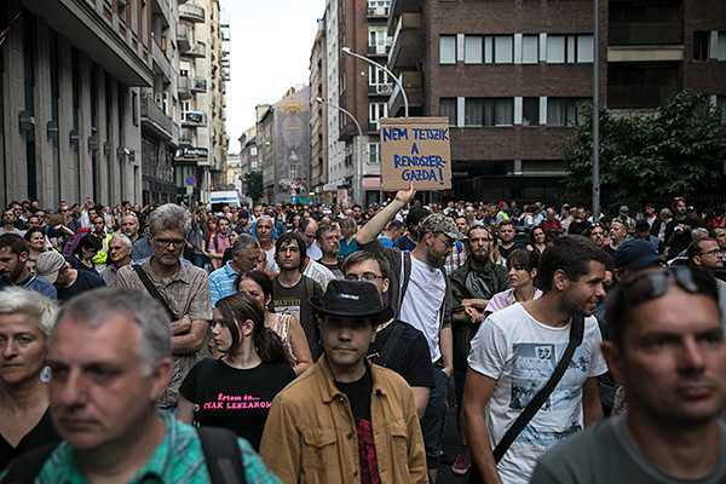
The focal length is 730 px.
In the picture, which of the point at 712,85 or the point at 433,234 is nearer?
the point at 433,234

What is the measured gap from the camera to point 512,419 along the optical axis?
3.52 m

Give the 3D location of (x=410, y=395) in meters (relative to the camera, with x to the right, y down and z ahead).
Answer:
(0.21, 0.68, 3.24)

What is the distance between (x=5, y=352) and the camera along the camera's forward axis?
275 cm

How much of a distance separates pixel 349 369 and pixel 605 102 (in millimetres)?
36159

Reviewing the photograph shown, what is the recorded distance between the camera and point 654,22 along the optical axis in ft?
118

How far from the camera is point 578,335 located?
355cm

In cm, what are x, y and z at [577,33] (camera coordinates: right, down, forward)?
(1087, -1057, 3681)

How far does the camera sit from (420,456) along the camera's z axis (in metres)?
3.21

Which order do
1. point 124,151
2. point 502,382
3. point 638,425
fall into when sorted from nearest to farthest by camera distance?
1. point 638,425
2. point 502,382
3. point 124,151

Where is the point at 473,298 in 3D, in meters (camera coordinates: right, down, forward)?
(1.03, 0.52, 6.77)

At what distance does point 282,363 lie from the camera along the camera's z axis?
414 cm

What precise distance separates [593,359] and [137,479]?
2550mm

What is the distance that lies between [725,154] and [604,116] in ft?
14.9

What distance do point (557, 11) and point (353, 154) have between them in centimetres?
3298

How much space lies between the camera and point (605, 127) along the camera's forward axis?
92.4ft

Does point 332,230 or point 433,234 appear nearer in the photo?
point 433,234

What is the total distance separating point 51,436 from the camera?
2.57 meters

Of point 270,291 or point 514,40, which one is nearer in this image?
point 270,291

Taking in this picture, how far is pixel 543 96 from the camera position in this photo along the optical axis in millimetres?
37312

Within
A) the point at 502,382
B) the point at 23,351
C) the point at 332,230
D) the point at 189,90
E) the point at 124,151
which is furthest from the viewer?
the point at 189,90

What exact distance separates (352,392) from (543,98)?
3634 centimetres

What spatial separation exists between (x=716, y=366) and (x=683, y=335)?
0.31ft
